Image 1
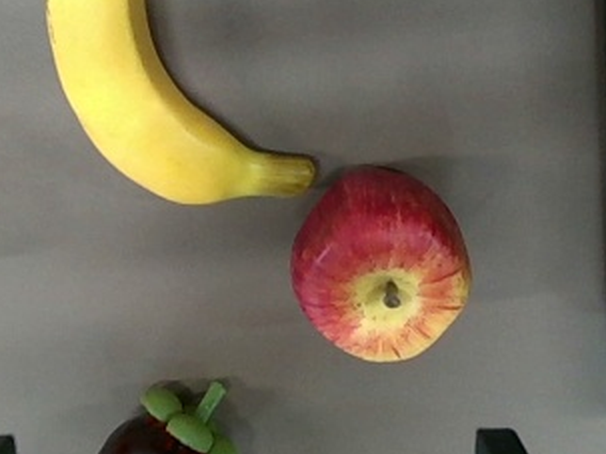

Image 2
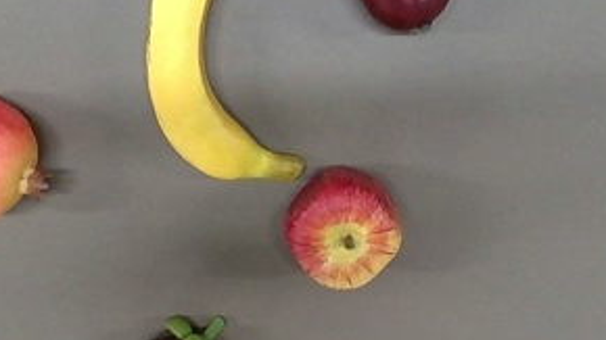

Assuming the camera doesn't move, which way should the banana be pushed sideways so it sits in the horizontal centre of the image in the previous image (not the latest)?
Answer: right
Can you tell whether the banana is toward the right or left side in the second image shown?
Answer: left
